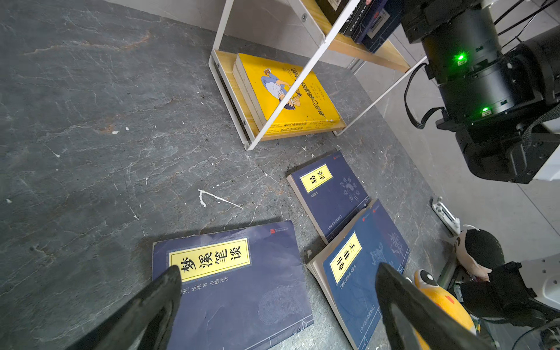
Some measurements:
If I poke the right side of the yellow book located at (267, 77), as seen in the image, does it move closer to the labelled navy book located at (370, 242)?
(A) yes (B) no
(B)
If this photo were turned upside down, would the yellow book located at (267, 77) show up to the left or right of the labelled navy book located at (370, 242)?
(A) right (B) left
(A)
